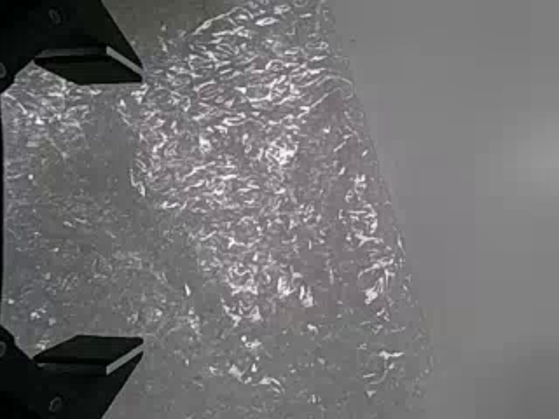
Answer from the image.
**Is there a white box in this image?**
nope

**Can you tell how far the point at <390, 311> is from the camera?**
approximately 0.189m

**Can the camera see the bubble wrap right now?**
yep

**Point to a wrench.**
not visible

